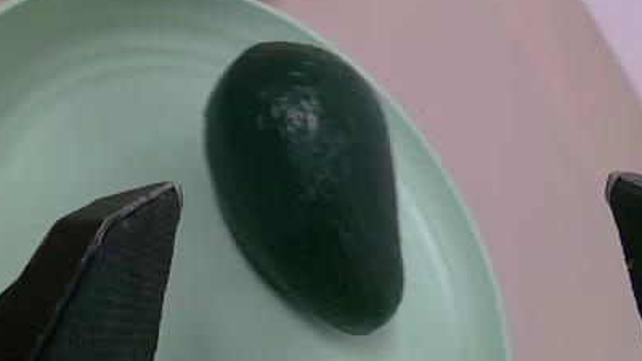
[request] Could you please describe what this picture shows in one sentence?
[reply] A dark green avocado rests on a pale green plate on a pinkish surface, with dark gripper fingers at the edges of the view.
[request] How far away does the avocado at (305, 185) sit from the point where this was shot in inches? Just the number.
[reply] 6.7
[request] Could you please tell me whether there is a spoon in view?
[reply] No, there isn't.
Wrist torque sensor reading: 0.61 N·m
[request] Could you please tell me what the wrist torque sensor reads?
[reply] The wrist torque sensor reads 0.61 N·m.
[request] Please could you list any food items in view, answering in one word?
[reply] Avocado
